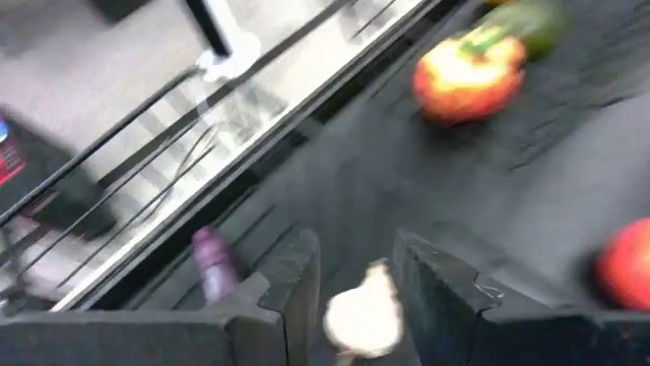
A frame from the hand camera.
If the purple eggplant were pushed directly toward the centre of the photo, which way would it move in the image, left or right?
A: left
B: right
B
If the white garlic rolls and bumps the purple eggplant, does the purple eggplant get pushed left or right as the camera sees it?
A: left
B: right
A
